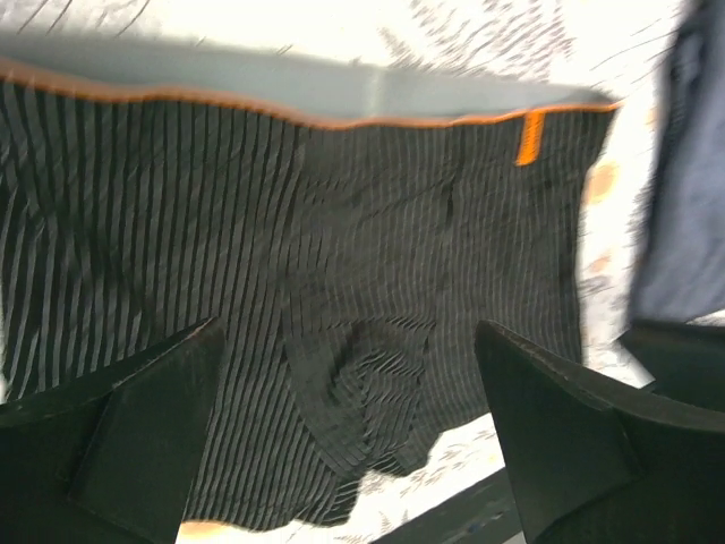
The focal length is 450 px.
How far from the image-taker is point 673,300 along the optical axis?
377 millimetres

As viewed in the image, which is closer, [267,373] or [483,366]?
[483,366]

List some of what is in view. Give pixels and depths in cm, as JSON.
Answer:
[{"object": "striped fabric", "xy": [341, 227], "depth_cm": 22.1}]

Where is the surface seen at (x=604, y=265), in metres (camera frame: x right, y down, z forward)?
(0.191, -0.008, 0.336)

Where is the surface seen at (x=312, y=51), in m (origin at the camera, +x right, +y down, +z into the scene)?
(-0.017, -0.094, 0.186)

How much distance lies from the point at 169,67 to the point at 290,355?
0.474ft

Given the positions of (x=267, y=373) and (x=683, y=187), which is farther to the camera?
(x=683, y=187)

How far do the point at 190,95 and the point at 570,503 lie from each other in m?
0.177

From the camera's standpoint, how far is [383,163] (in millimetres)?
217

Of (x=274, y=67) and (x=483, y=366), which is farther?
(x=274, y=67)

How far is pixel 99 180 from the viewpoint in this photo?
0.164 meters

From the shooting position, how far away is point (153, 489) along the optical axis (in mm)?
97

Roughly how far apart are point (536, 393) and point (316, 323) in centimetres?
14.9

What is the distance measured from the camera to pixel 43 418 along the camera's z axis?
0.220ft

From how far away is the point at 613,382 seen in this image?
0.092 m

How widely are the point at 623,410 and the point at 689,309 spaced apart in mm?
411

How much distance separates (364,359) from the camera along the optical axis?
259 mm

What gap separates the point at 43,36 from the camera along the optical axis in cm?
14.8
